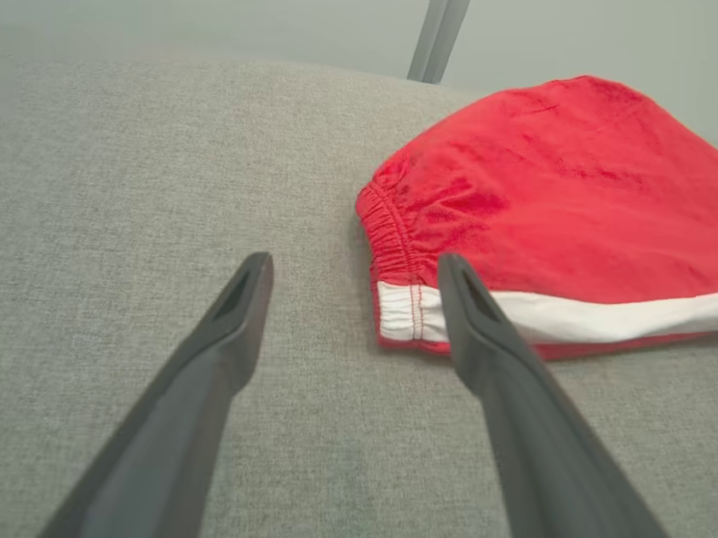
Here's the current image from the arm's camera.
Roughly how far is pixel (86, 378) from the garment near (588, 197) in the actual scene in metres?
0.266 meters

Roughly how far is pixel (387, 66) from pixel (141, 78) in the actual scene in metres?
0.515 meters

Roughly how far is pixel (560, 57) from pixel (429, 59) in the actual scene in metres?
0.253 meters

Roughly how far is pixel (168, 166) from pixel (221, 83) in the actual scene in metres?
0.115 meters

